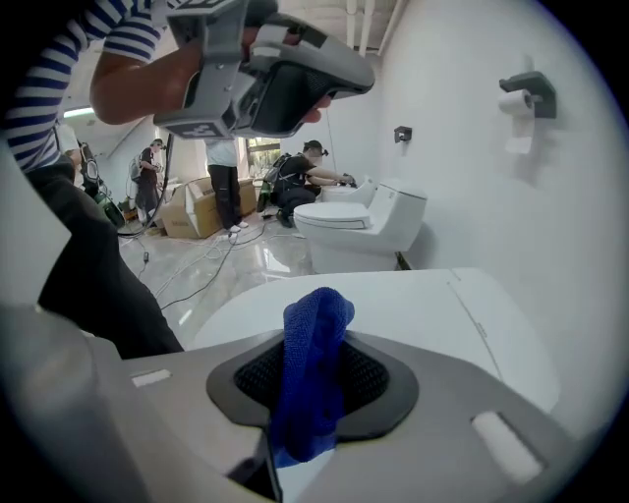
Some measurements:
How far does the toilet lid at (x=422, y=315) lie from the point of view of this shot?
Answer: 22.5 cm
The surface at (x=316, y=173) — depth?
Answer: 165.8 cm
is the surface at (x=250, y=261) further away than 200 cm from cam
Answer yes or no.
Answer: no
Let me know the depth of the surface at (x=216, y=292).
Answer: 88.9 cm
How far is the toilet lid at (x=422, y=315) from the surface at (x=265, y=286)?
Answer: 31.1 cm
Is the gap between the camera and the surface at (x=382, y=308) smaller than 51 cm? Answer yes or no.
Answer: yes
